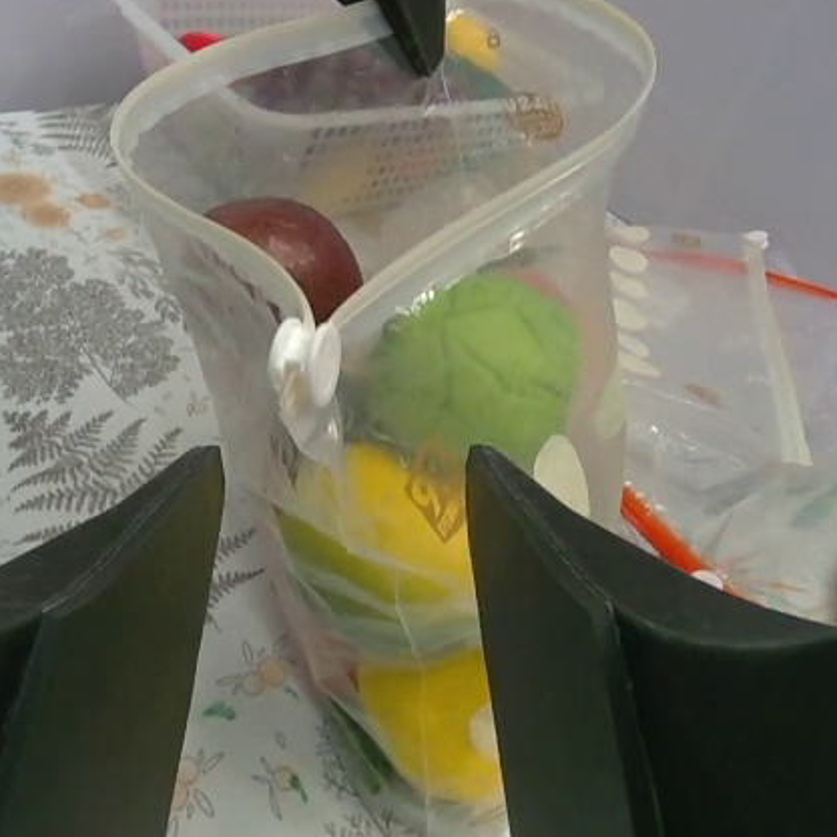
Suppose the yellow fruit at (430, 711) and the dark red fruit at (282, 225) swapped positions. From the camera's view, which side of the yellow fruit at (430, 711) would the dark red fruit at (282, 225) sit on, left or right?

Right

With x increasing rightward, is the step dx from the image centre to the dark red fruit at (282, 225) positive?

No

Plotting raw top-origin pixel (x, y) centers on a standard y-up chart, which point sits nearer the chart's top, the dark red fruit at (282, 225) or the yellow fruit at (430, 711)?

The yellow fruit

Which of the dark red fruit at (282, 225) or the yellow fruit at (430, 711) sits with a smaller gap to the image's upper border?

The dark red fruit

